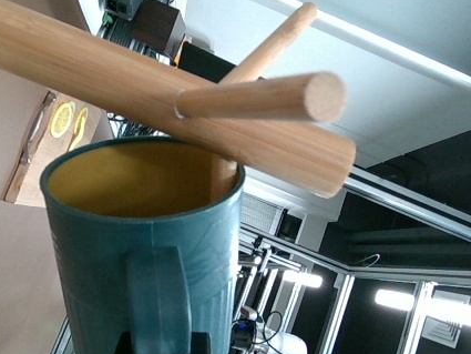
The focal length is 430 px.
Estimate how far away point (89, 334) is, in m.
0.17
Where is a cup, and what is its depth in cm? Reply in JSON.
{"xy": [144, 228], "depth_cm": 13.5}
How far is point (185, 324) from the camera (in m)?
0.13
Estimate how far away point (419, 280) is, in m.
1.43
